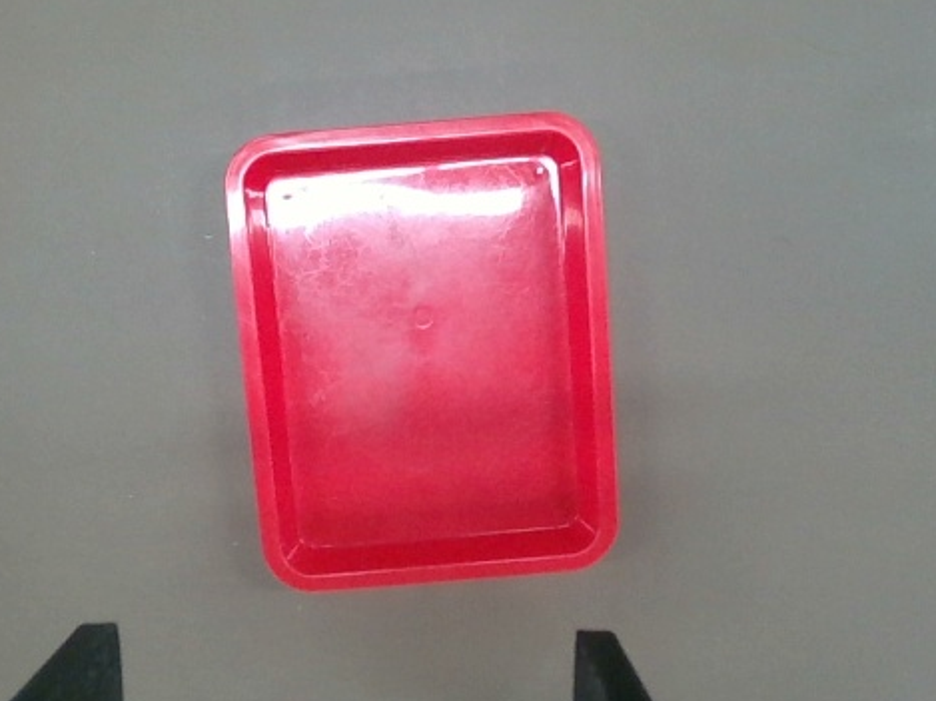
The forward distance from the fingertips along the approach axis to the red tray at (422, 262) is 42 centimeters.
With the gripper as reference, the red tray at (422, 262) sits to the right.
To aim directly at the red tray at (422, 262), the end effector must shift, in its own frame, up.
